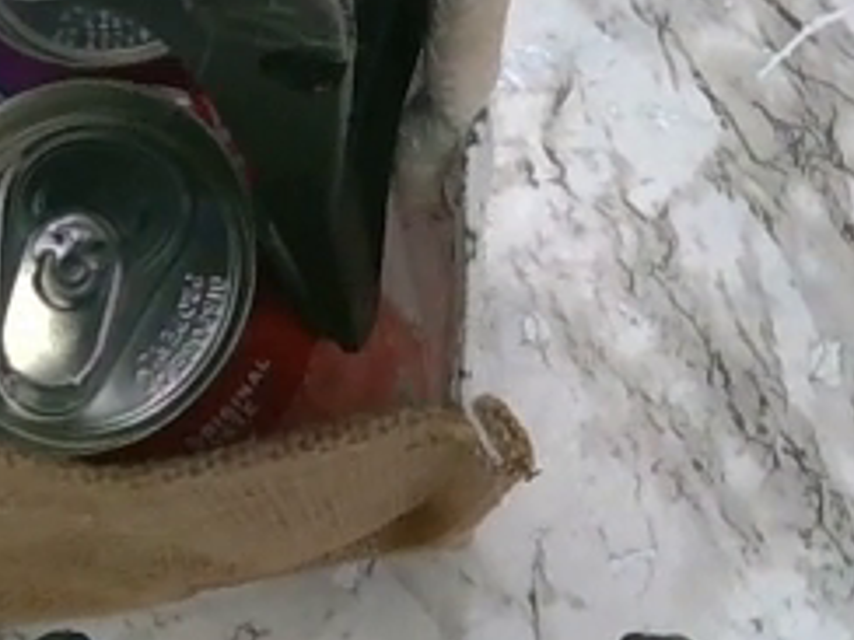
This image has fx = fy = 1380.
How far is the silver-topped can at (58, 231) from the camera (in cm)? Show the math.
Actual size ~ 5.5 cm
Opposite edges: (4, 106), (154, 453)
Size in the image = sqrt((154 - 4)**2 + (453 - 106)**2) = 378 px
Depth = focal length * actual size / size in the image = 1380 * 5.5 / 378 = 20.1 cm
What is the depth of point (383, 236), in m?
0.19
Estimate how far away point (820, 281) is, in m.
0.33
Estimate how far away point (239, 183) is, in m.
0.19
